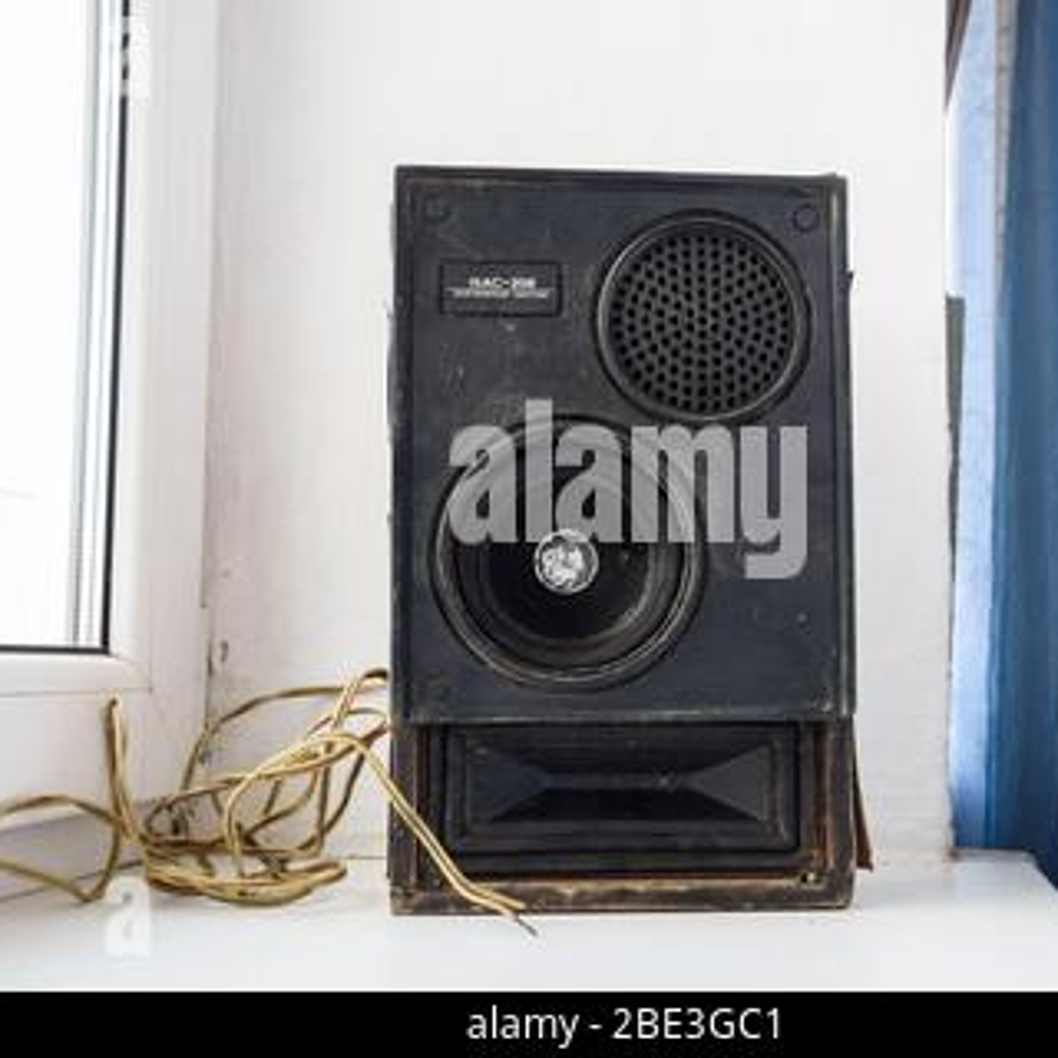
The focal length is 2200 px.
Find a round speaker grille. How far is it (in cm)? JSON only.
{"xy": [702, 322], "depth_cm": 101.2}
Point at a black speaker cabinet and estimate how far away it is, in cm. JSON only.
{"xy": [629, 626], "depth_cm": 101.0}
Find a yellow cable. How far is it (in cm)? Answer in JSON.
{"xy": [249, 838], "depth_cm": 116.3}
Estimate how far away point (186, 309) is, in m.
1.226
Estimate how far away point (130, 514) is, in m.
1.165
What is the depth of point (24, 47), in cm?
113.9
